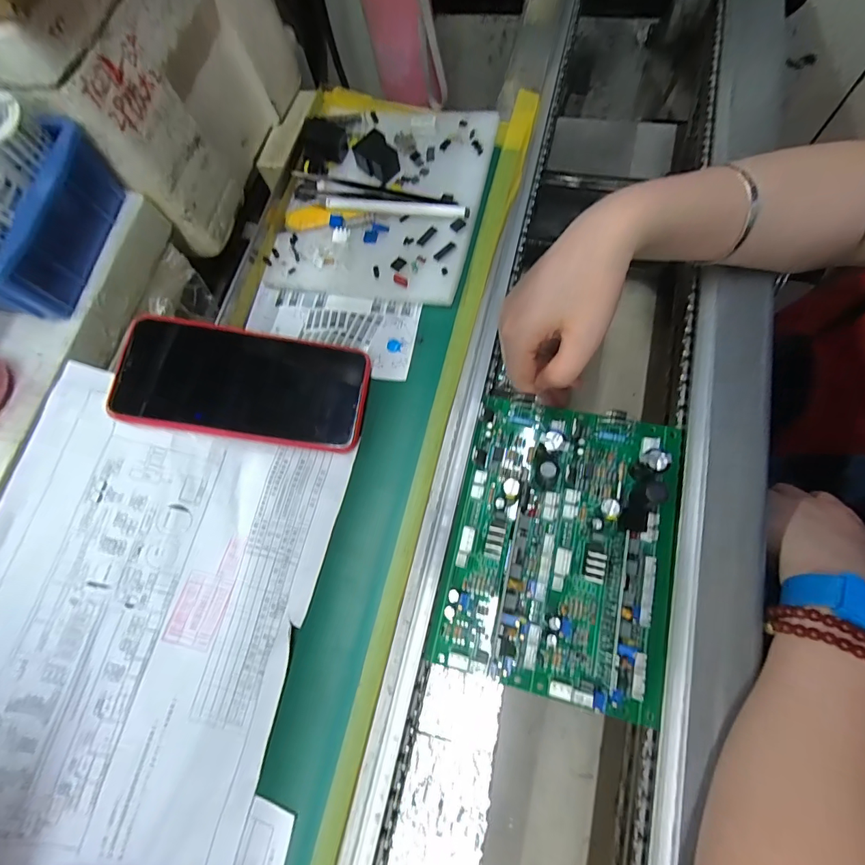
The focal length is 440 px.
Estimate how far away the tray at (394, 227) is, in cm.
35.4
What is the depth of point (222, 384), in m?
0.297
